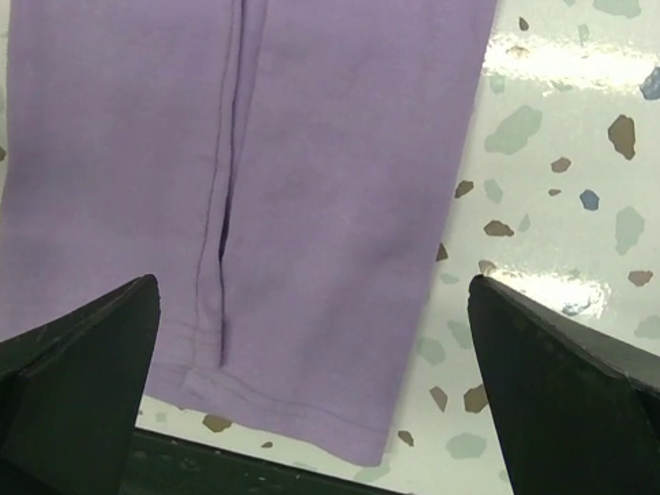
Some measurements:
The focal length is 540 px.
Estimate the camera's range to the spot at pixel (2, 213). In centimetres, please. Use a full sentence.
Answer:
The image puts the spot at pixel (2, 213) at a depth of 29.4 cm.
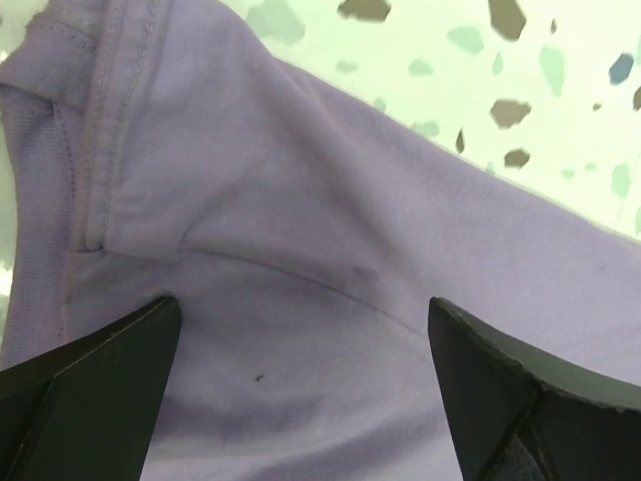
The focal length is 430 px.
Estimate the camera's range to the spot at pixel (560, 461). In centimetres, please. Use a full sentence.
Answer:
The image puts the spot at pixel (560, 461) at a depth of 6.7 cm.
